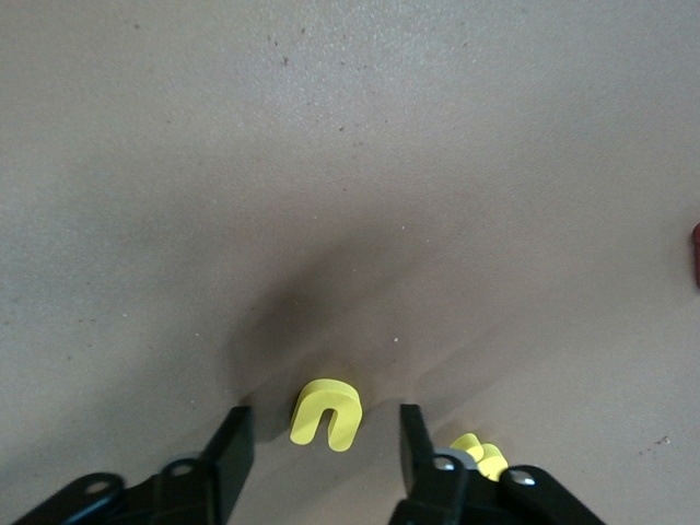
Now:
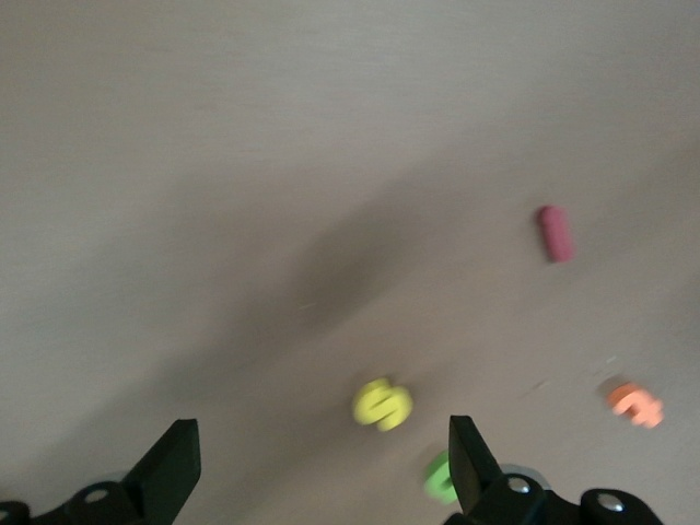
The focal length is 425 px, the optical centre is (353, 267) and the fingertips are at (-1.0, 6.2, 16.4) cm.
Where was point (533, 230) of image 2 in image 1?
[685, 249]
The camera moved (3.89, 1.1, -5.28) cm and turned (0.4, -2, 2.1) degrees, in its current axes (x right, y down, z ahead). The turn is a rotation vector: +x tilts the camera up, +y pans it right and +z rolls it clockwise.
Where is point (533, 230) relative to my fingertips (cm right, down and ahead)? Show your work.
Same point in image 1: (685, 249)
Lens distortion: small
Without the rotation = (685, 249) rotated by (-0.4, 2, -2.1) degrees = (709, 239)
Disparity in x = 709 - 533 = 176 px
Pixels from centre = 709 - 353 = 356 px
Depth = (focal length · move right - pixels from centre · move ahead) / disparity = (425 · 3.89 - 356 · (-5.28)) / 176 = (1653.25 - (-1879.68)) / 176 = 3532.93 / 176 = 20.1 cm
Right of the camera = (x - centre x) · depth / focal length = (533 - 353) · 20.1 / 425 = 8.5 cm
Down from the camera = (y - centre y) · depth / focal length = (230 - 267) · 20.1 / 425 = -1.7 cm
From the fingertips = (right, down, depth) - fingertips = (8.5, -1.7, 20.1) - (-1.0, 6.2, 16.4) = (9.5, -7.9, 3.7) cm
Would the fingertips close on that exact spot? no
